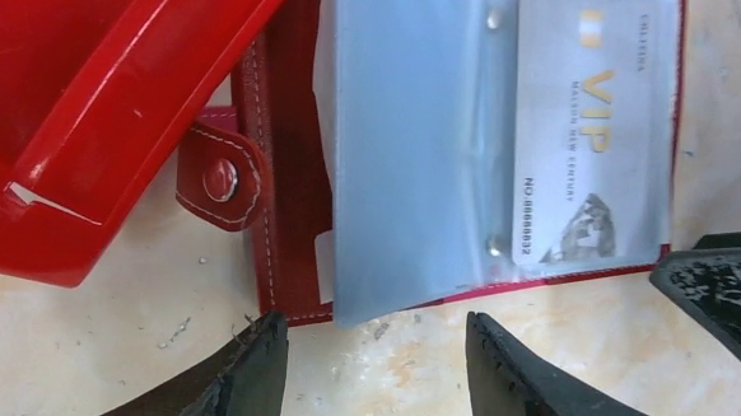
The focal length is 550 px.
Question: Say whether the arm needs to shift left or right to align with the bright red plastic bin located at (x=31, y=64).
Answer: left

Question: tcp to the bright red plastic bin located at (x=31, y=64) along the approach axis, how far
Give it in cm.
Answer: 3.8 centimeters

